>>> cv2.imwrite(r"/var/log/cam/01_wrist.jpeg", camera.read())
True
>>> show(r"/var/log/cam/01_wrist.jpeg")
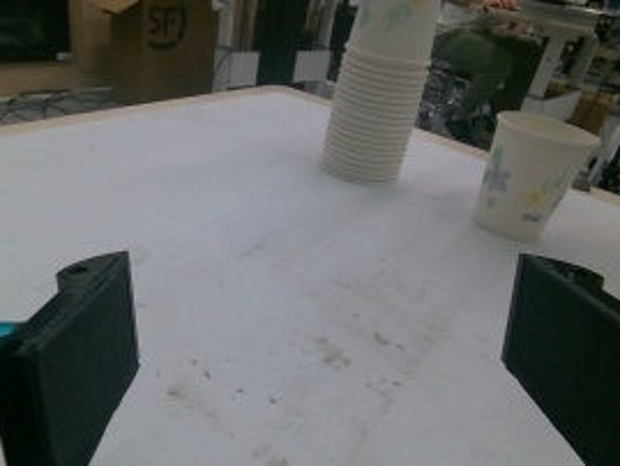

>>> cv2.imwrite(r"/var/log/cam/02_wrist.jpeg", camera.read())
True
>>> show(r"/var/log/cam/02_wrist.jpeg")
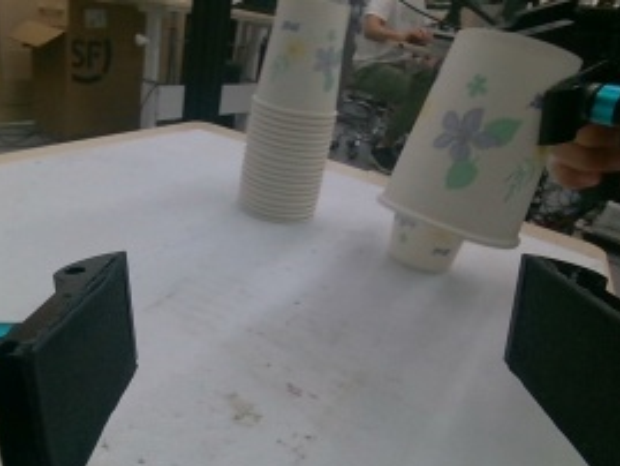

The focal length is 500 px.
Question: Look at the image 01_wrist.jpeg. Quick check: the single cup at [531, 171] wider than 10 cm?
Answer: No

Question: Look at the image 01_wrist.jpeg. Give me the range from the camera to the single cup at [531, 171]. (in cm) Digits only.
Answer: 35.3

